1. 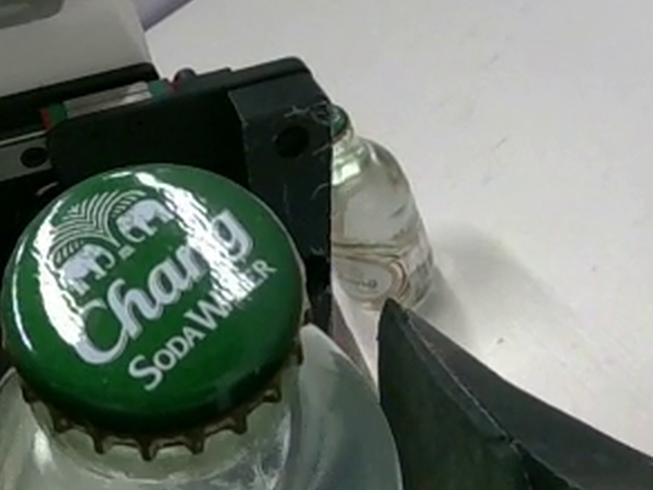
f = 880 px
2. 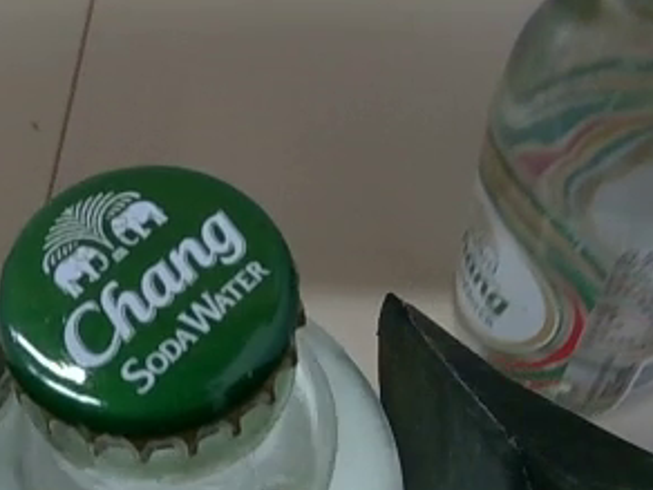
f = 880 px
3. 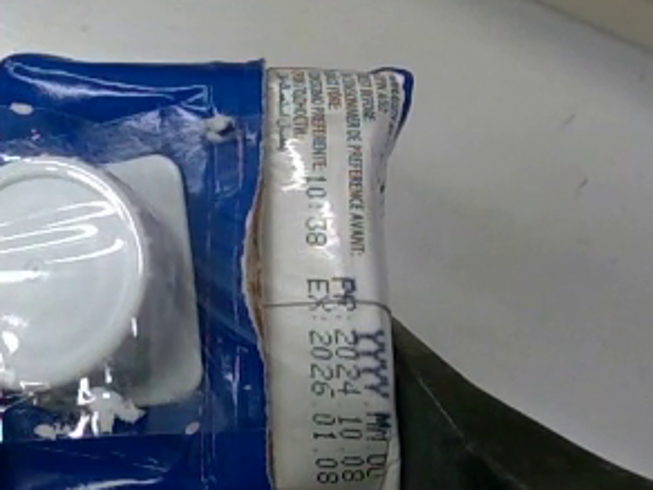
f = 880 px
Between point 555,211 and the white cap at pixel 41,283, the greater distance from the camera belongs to point 555,211.
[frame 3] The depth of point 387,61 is 49.0 cm.
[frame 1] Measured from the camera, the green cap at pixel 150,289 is 10.6 cm away.
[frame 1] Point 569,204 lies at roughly 61.3 cm from the camera.
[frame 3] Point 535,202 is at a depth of 48.8 cm.
